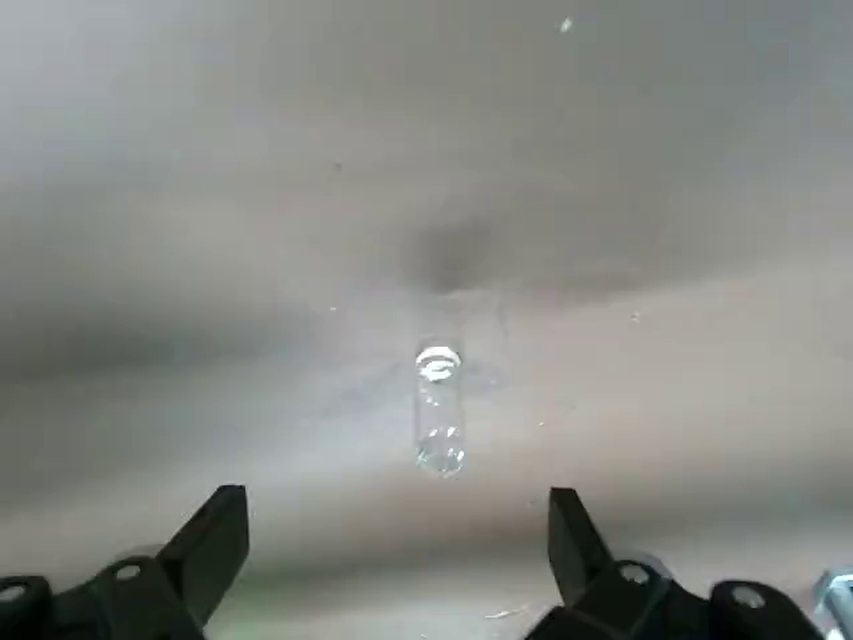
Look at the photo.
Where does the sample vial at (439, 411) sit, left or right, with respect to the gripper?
right
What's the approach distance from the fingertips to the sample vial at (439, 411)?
7 in
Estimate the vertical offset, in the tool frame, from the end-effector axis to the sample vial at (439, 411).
down 1 in
